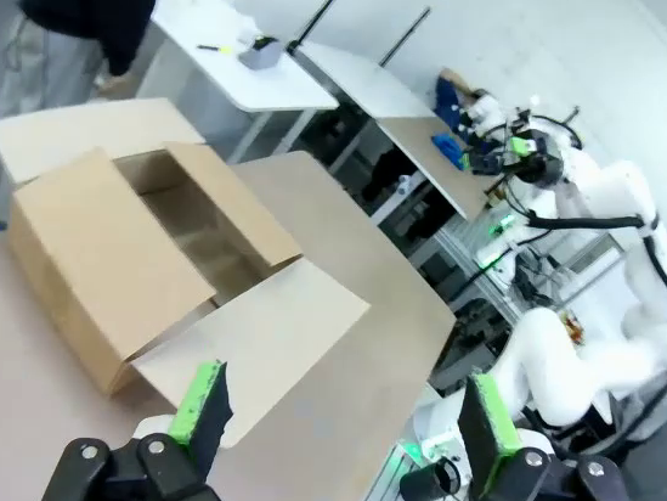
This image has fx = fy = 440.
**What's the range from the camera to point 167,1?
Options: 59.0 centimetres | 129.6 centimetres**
129.6 centimetres

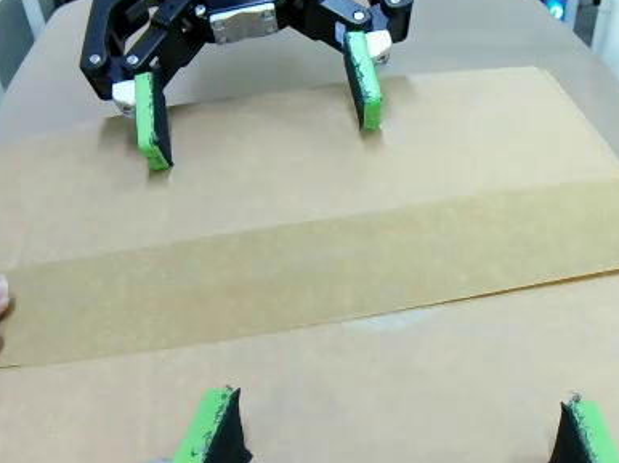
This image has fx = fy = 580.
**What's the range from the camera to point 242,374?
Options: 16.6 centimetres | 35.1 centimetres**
16.6 centimetres

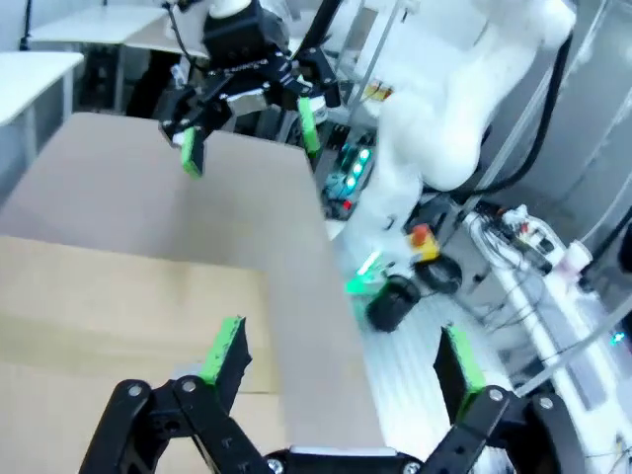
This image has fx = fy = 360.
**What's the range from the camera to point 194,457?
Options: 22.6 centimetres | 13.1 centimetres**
22.6 centimetres

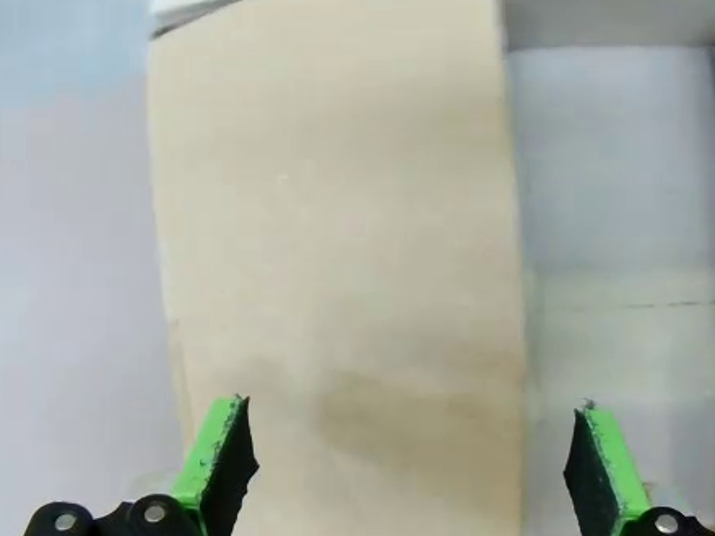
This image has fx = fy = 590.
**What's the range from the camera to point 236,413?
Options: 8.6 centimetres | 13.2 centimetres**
13.2 centimetres

